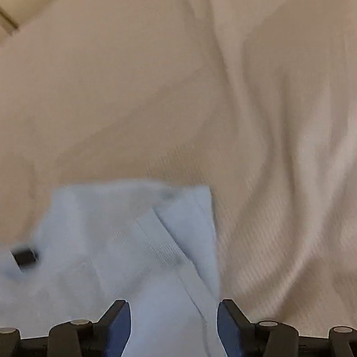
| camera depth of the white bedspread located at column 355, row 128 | 23.6 cm. |
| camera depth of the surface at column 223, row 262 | 26.8 cm. |
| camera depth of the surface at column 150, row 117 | 41.8 cm. |
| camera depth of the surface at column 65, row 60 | 64.4 cm. |
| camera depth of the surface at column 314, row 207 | 24.6 cm. |
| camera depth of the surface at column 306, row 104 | 26.7 cm. |
